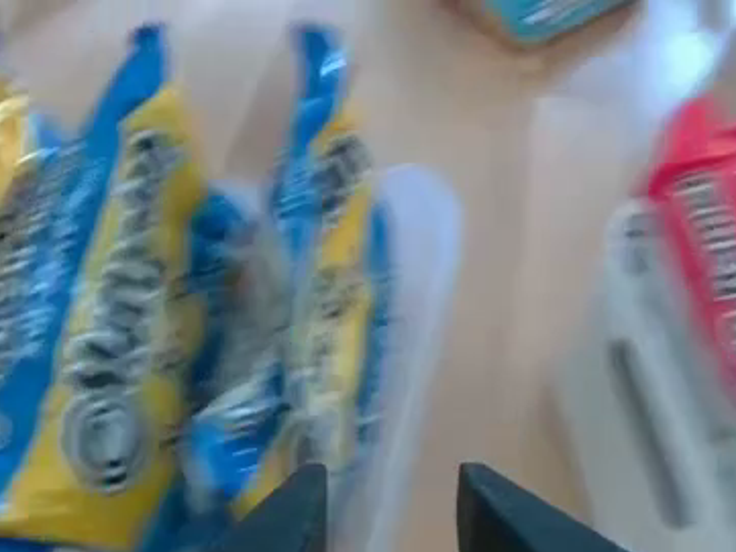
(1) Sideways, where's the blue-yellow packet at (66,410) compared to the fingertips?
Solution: 6 cm left
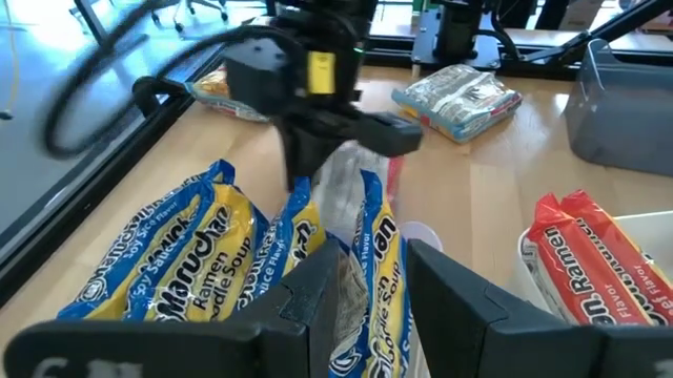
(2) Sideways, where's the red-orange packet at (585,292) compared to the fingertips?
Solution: 11 cm right
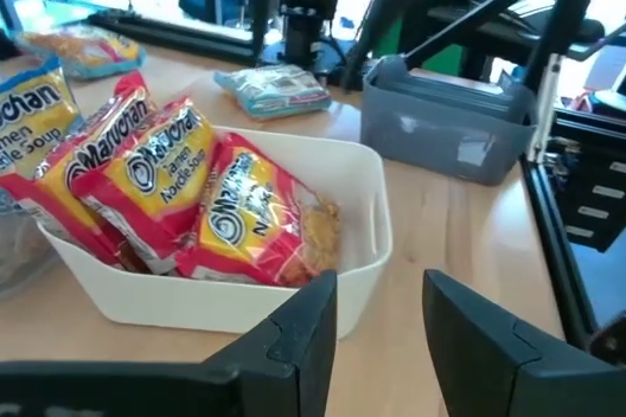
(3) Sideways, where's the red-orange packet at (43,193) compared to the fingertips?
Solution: 15 cm left
